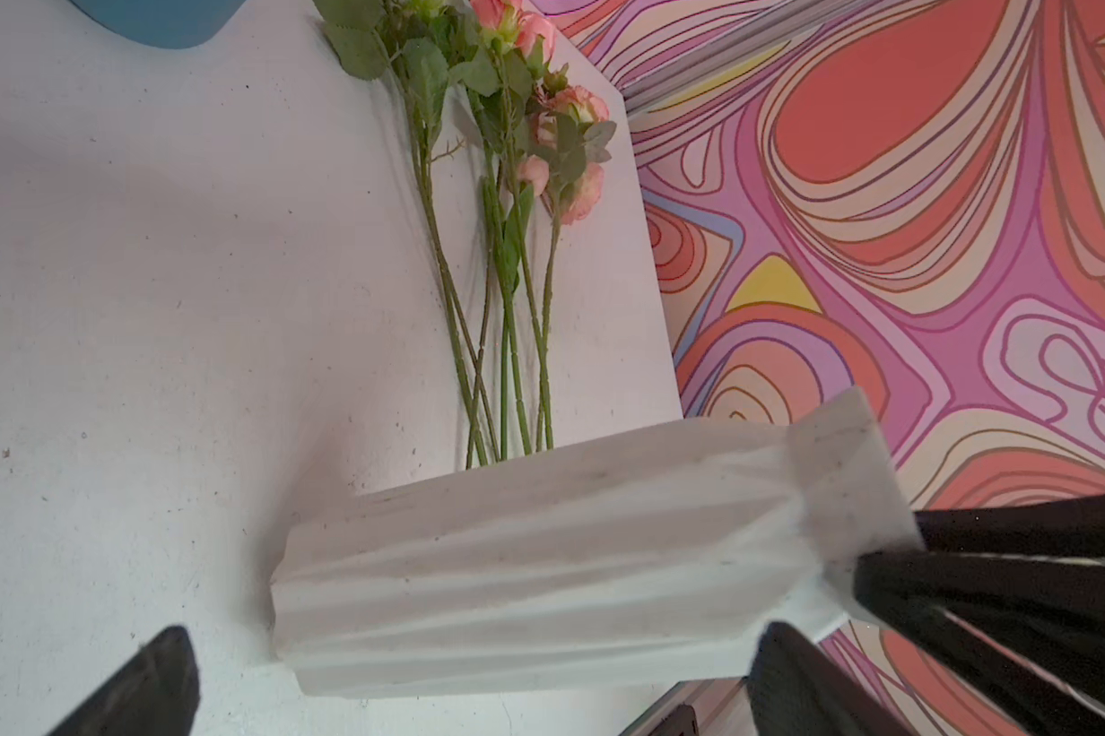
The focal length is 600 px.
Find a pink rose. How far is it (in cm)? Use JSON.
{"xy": [587, 196], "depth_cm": 58.2}
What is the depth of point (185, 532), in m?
0.26
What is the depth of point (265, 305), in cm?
32.0
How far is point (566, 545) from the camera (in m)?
0.20
